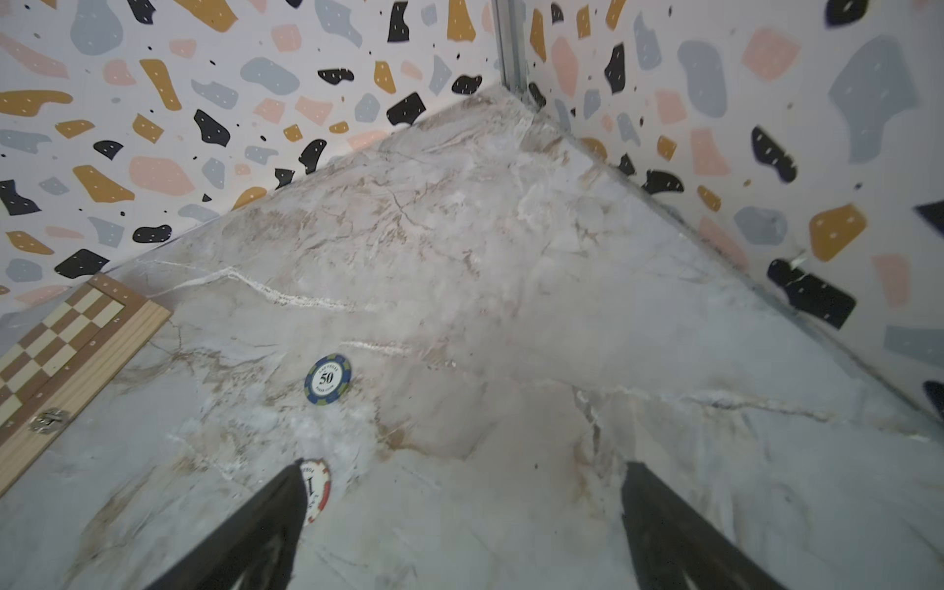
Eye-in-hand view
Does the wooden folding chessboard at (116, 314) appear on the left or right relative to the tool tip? Should be left.
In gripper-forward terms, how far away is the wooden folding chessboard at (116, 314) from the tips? Approx. 9 in.
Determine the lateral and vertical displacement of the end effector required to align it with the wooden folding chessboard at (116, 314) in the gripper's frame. Move the gripper 14 in left and 3 in down.
